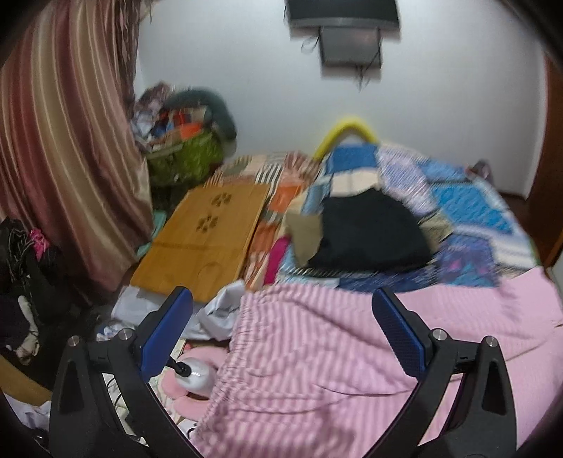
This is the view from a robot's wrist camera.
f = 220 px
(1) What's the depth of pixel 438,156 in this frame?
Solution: 133.3 centimetres
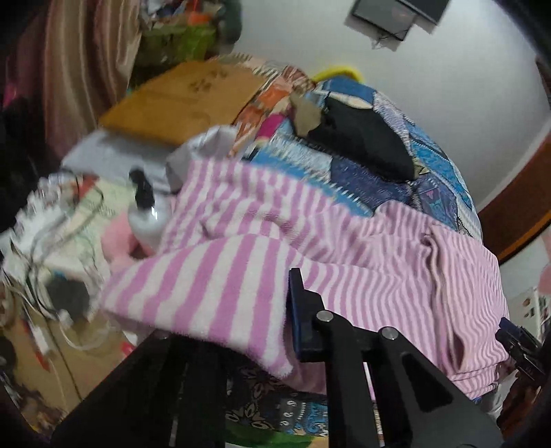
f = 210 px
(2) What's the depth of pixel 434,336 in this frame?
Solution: 15.0 centimetres
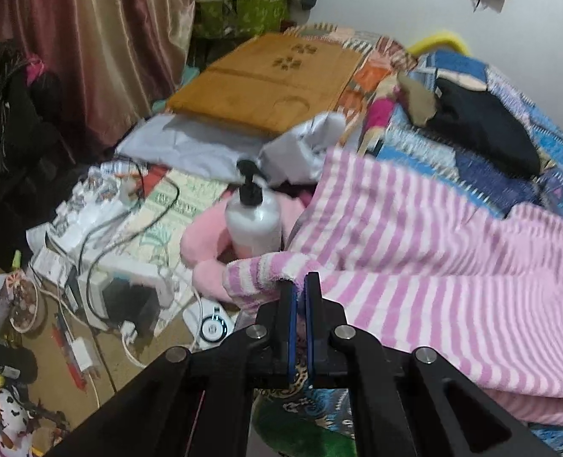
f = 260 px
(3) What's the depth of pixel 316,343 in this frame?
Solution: 7.6 centimetres
